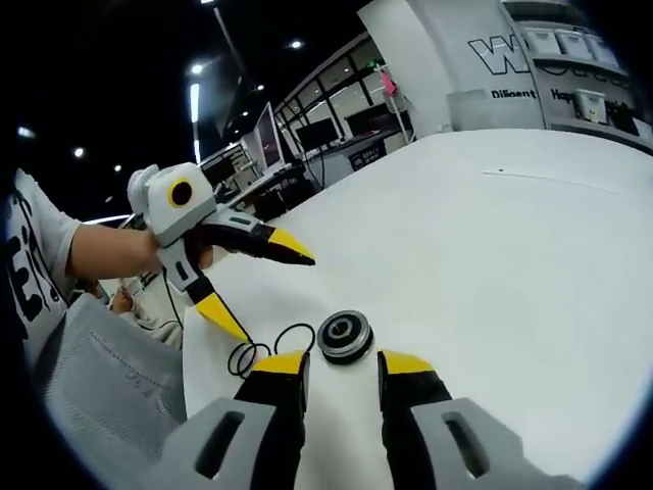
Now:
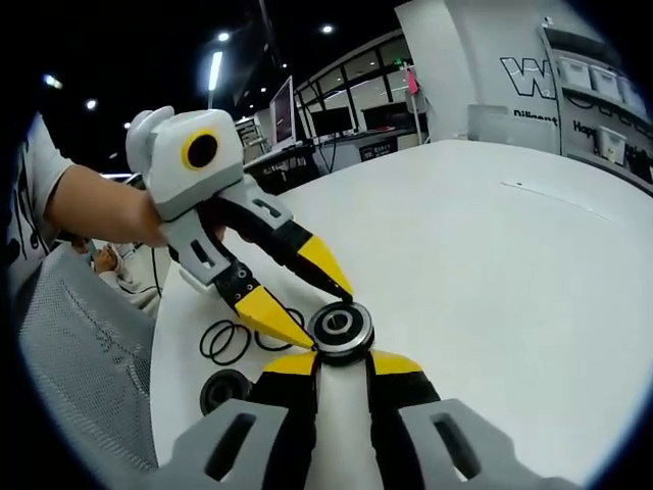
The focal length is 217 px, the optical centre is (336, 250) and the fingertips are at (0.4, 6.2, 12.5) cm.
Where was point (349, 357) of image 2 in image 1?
[350, 358]
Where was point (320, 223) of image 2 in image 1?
[318, 238]
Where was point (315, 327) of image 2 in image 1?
[323, 335]
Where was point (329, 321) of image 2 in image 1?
[333, 328]
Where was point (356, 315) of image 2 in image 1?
[355, 321]
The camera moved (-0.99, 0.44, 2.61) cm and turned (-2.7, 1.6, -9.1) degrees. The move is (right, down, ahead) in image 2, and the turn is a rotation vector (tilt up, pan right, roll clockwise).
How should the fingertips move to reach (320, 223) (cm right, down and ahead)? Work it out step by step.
Match in image 1: (318, 238)
Lens distortion: small
Without the rotation = (318, 238) rotated by (2.7, -1.6, 9.1) degrees = (315, 225)
Shift in x = 315 - 320 = -5 px, too small to triangulate
Depth by eye ≈ 31.6 cm
Right of the camera ≈ -2.3 cm
Down from the camera ≈ -4.1 cm
From the fingertips = (right, down, depth) - fingertips = (-2.3, -4.1, 31.6) - (0.4, 6.2, 12.5) = (-2.7, -10.3, 19.1) cm
Would closing now pinch that exact spot? no
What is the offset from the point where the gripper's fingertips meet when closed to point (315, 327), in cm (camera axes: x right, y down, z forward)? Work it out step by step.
Match in image 1: (323, 335)
Lens distortion: small
Without the rotation = (323, 335) rotated by (2.7, -1.6, 9.1) degrees = (305, 320)
Shift in x = 305 - 315 = -10 px
Pixels from centre = 305 - 336 = -31 px
Depth = (focal length × move right - pixels from centre × move ahead) / shift = (217 × (-0.99) - (-31) × 2.61) / (-10) = (-214.83 - (-80.91)) / (-10) = -133.92 / (-10) = 13.4 cm
Right of the camera = (x - centre x) × depth / focal length = (315 - 336) × 13.4 / 217 = -1.3 cm
Down from the camera = (y - centre y) × depth / focal length = (327 - 250) × 13.4 / 217 = 4.8 cm
From the fingertips = (right, down, depth) - fingertips = (-1.3, 4.8, 13.4) - (0.4, 6.2, 12.5) = (-1.7, -1.4, 0.9) cm
Would closing now pinch that exact spot? maybe
